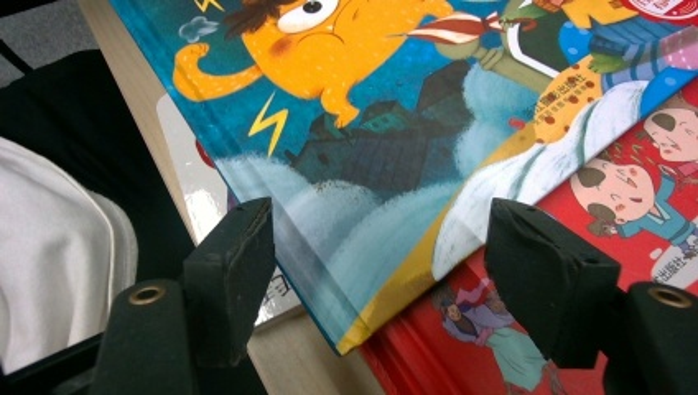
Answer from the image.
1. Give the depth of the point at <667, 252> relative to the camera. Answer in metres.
0.110
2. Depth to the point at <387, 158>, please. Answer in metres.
0.113
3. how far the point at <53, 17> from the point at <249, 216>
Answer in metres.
1.584
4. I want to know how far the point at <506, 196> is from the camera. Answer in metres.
0.103
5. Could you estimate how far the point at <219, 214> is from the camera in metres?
0.148
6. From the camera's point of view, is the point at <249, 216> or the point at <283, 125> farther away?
point at <283, 125>
